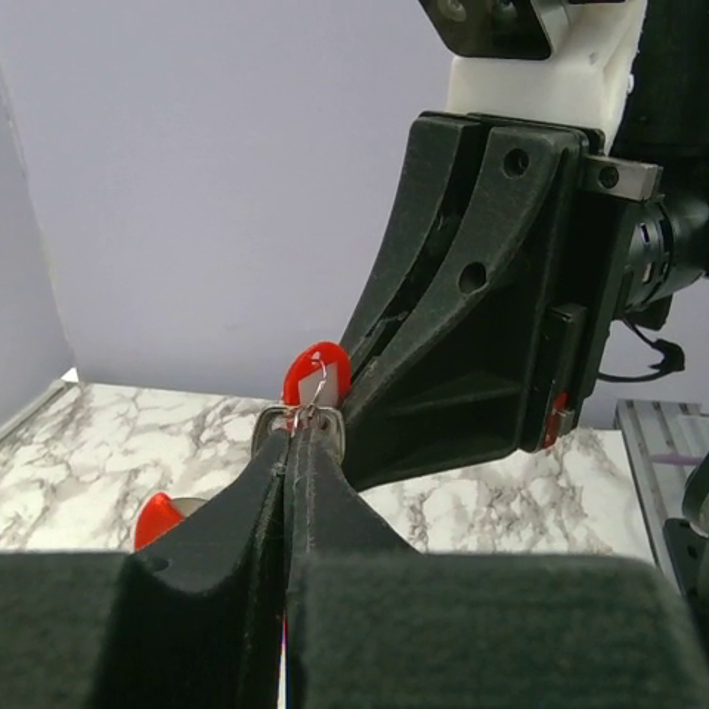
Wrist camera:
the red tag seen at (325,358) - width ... 1.8 cm
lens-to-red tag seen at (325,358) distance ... 18.2 cm
